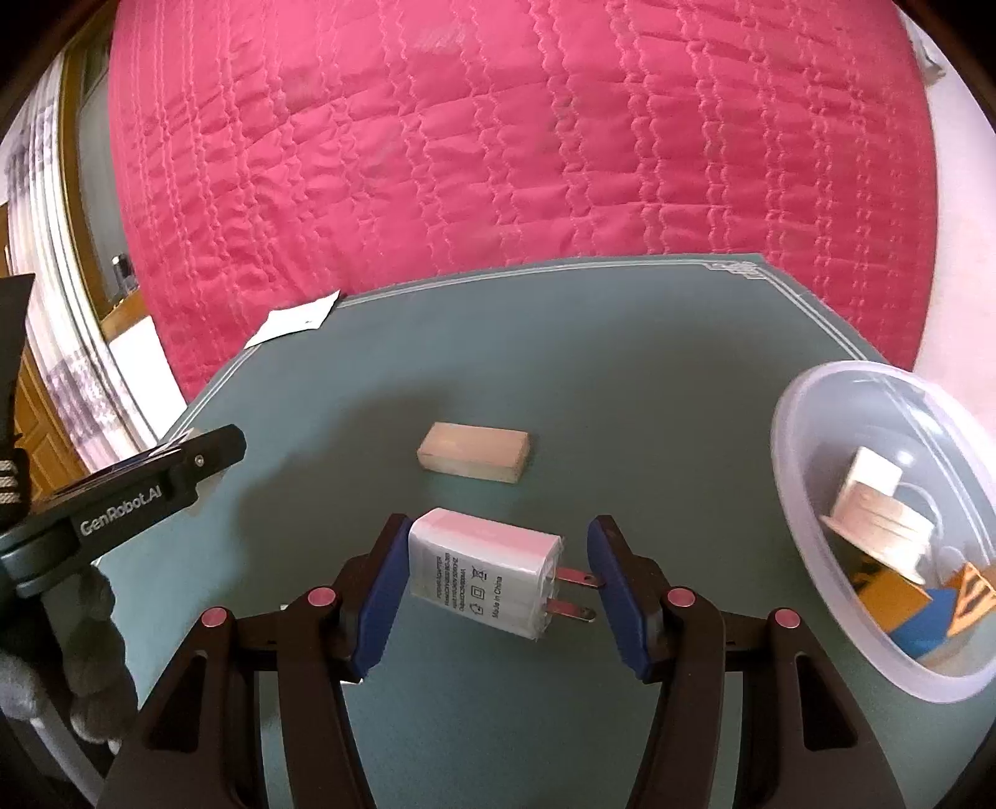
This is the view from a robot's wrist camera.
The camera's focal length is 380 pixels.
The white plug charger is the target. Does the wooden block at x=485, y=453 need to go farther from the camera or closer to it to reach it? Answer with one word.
closer
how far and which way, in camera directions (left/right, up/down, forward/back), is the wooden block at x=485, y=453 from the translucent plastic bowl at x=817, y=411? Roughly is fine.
19 centimeters to the left; 2 centimeters down; 4 centimeters forward
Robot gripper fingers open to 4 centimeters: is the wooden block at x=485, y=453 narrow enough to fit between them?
yes
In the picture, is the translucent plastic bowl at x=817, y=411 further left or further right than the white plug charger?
right
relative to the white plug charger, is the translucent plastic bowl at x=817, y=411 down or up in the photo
up
